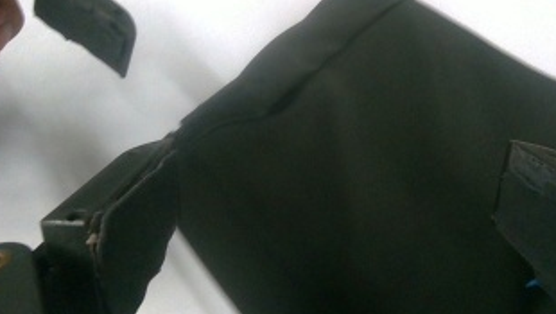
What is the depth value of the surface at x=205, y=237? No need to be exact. About 18 centimetres from the camera.
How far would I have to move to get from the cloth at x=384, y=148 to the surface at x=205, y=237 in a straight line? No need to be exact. Around 10 centimetres, point to point.
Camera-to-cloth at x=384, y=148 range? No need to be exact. It's roughly 19 centimetres from the lens.
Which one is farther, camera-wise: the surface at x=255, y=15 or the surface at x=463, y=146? That would be the surface at x=255, y=15.
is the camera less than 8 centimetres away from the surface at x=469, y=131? No
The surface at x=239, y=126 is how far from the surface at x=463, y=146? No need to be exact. About 11 centimetres.
